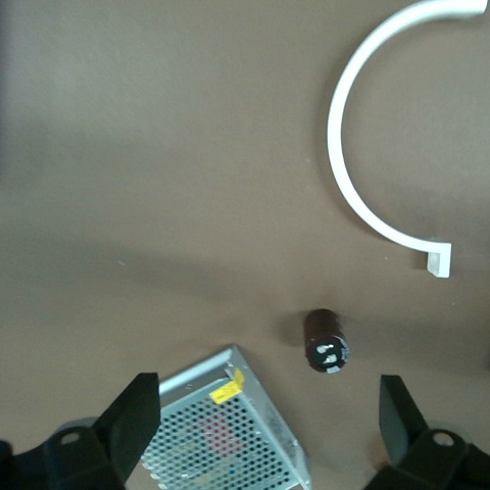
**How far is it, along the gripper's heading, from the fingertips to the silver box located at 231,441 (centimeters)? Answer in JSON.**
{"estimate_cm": 12.1}

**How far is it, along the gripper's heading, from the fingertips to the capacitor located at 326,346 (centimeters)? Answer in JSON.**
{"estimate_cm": 10.3}

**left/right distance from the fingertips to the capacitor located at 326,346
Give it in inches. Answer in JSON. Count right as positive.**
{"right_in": 1.2}

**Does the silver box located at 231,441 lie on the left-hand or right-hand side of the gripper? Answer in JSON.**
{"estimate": "left"}

